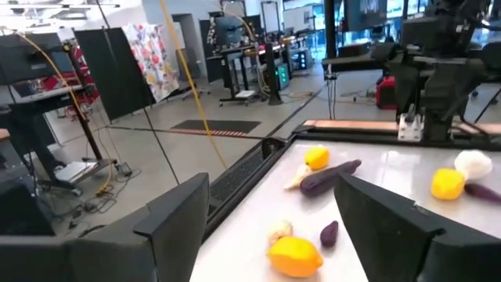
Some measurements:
How far is it from the fingertips to the yellow fruit at [294, 255]? Reply in plain English.
Roughly 27.5 centimetres.

left or right to line up w/ the small purple eggplant at [329, 231]? Reply in plain English.
I'm going with right.

As viewed from the wrist camera, by how much is the small purple eggplant at [329, 231] above or below the gripper's line? Reply in plain English.
21.5 centimetres down in the wrist view.

How far is the small purple eggplant at [329, 231] from where the picture was taken? Reply in plain English.
I'd estimate 40.6 centimetres.

